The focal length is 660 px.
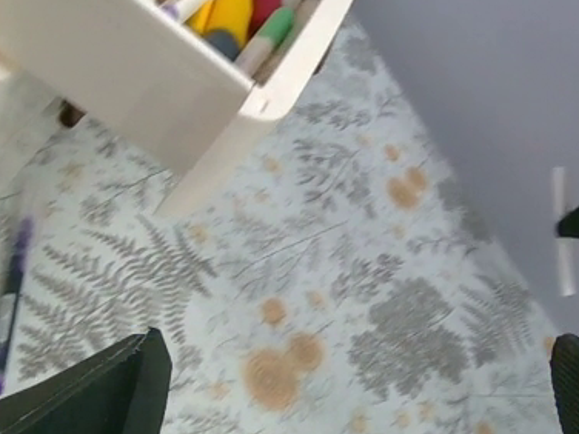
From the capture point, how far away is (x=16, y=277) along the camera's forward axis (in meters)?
0.408

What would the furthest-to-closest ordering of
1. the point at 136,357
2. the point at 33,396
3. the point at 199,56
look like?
the point at 199,56
the point at 136,357
the point at 33,396

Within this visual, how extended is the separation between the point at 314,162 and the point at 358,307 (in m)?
0.150

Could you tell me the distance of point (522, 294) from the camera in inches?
27.63

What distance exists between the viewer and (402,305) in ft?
1.921

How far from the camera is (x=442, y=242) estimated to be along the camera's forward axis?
0.671 meters

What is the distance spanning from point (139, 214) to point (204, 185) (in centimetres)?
21.3

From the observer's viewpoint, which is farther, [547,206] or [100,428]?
[547,206]

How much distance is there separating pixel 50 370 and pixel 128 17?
22.7 cm

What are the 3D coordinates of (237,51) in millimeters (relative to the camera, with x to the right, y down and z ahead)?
(-25, -84, 350)

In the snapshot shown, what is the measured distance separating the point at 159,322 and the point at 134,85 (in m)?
0.211

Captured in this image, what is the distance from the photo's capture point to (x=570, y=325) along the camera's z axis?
72.5cm

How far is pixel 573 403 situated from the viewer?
0.404 ft

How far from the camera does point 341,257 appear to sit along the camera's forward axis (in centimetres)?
57.7

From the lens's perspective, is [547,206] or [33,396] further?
[547,206]

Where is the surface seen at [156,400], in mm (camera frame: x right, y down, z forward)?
(-28, 39, 143)

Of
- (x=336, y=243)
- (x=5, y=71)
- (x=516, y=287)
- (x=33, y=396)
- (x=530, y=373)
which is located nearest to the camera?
(x=33, y=396)

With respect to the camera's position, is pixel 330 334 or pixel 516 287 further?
pixel 516 287

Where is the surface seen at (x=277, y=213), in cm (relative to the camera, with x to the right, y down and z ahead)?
(-0.8, -0.2, 56.5)

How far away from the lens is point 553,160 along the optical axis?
0.747m

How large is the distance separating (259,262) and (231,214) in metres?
0.045

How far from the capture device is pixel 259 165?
0.585 metres

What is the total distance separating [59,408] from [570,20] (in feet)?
2.415
